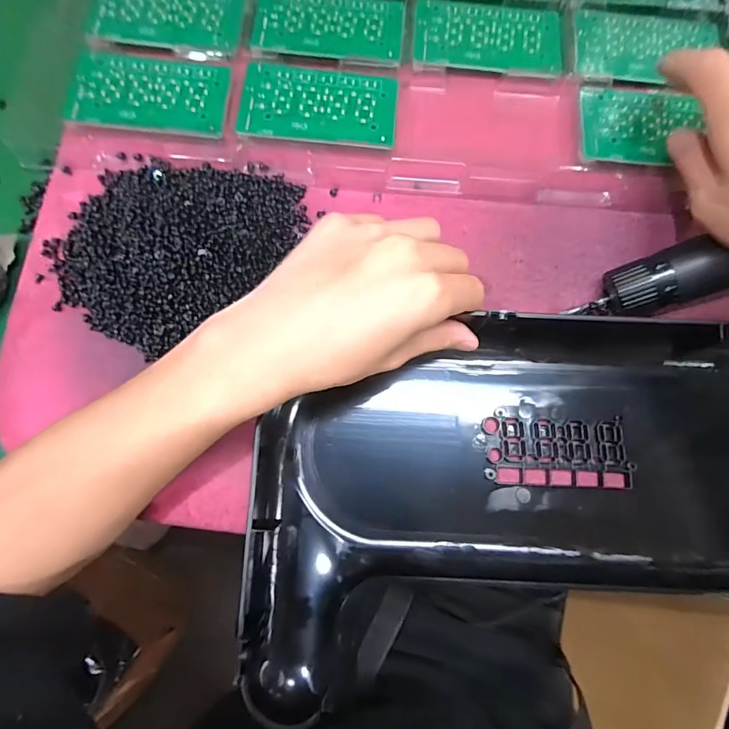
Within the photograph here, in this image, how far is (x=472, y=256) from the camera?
29.0cm

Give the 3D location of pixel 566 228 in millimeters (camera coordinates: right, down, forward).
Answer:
(136, -92, 298)

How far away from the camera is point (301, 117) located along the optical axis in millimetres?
301

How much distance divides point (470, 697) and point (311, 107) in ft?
1.543

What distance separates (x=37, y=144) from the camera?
30.1cm

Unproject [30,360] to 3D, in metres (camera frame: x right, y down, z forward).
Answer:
(-0.208, -0.003, 0.277)

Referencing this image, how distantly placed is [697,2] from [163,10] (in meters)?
0.390

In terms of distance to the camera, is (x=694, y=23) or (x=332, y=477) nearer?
(x=332, y=477)

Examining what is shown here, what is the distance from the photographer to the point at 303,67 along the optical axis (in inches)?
12.15

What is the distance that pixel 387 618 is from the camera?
38.5 cm

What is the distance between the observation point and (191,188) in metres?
0.278

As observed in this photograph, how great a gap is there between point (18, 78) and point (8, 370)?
0.679ft

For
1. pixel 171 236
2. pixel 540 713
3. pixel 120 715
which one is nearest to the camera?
pixel 171 236

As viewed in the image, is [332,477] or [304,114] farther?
[304,114]

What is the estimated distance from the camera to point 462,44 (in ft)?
1.040

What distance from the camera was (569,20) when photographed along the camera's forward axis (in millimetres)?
324

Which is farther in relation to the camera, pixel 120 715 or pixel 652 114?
pixel 120 715

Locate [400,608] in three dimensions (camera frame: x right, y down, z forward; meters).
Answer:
(0.031, 0.214, 0.389)

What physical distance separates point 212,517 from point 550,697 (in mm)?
339

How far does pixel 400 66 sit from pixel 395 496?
29.1 cm

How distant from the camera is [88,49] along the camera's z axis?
306mm

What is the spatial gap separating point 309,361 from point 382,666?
30.9 centimetres

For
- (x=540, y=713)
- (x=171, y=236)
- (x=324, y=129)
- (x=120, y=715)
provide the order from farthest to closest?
(x=120, y=715) > (x=540, y=713) > (x=324, y=129) > (x=171, y=236)
